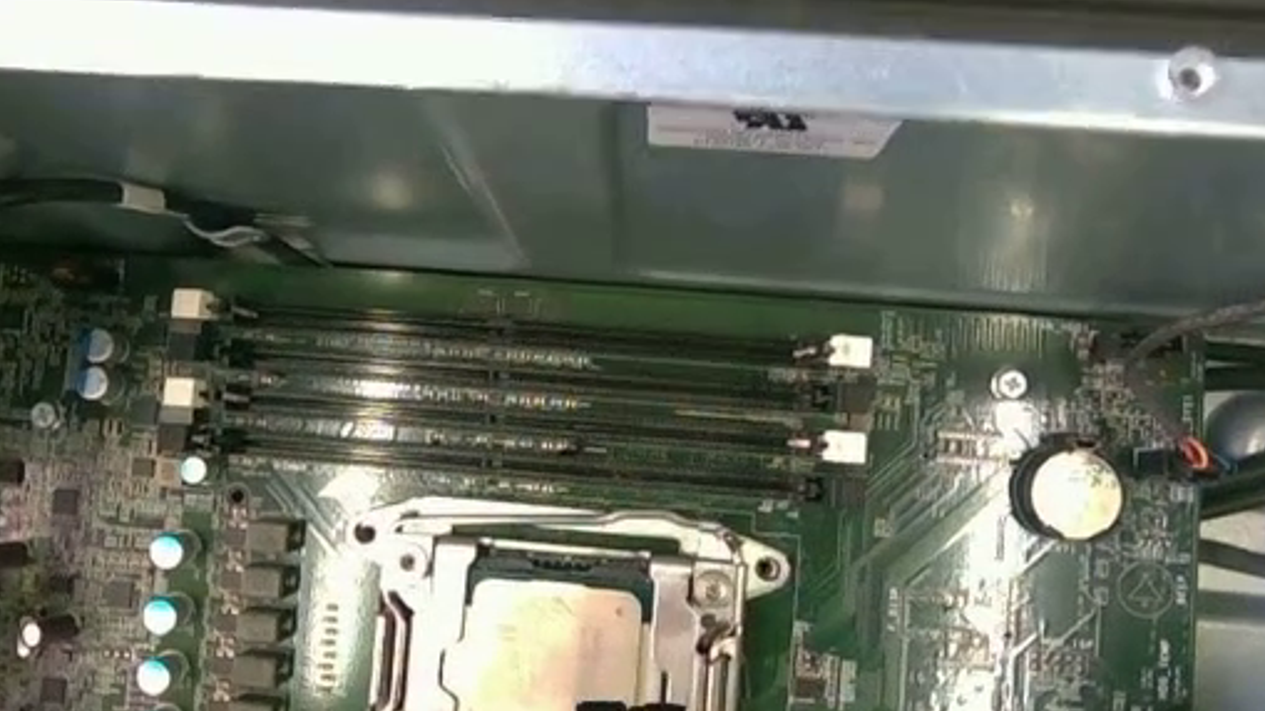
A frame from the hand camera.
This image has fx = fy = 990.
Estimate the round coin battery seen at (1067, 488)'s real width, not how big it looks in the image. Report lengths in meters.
~0.024 meters

